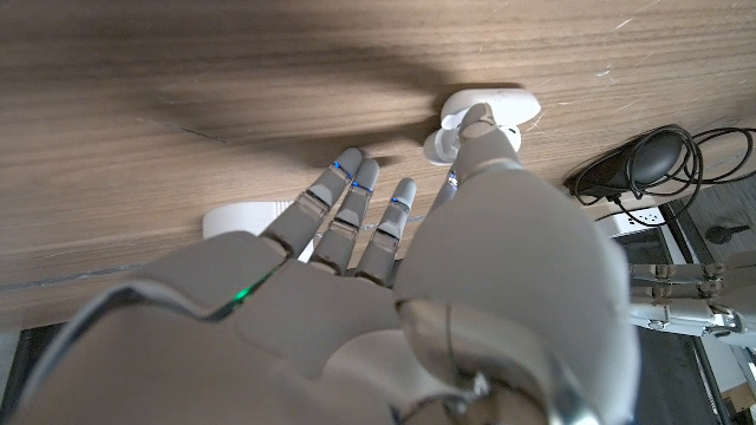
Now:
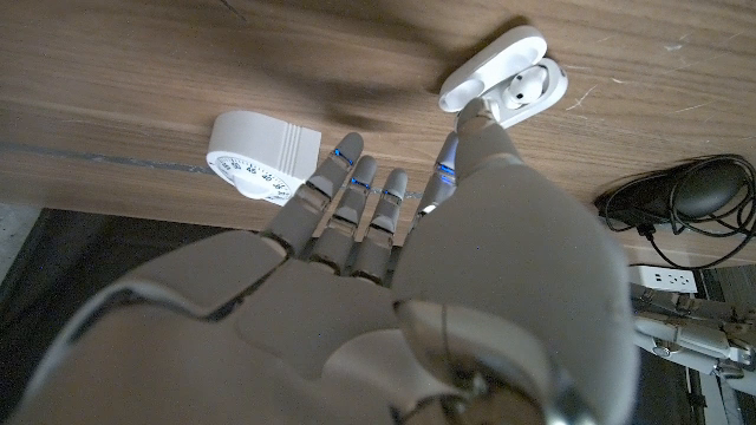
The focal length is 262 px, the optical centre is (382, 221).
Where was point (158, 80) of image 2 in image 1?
[143, 203]
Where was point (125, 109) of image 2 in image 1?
[110, 232]
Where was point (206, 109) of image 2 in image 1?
[193, 212]
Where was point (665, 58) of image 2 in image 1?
[598, 81]
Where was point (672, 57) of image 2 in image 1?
[603, 79]
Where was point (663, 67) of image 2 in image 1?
[598, 87]
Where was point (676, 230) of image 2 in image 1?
[637, 196]
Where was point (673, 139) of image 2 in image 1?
[618, 127]
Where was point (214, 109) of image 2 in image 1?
[201, 210]
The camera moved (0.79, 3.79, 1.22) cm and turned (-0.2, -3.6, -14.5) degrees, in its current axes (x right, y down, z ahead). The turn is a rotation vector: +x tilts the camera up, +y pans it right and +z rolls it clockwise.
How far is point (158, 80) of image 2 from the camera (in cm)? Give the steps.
Same point in image 1: (143, 203)
Lens distortion: small, but non-square pixels can throw off triangulation
Estimated depth ≈ 18.3 cm
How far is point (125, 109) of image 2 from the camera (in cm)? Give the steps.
Same point in image 1: (110, 232)
Lens distortion: small, but non-square pixels can throw off triangulation
Estimated depth ≈ 21.3 cm
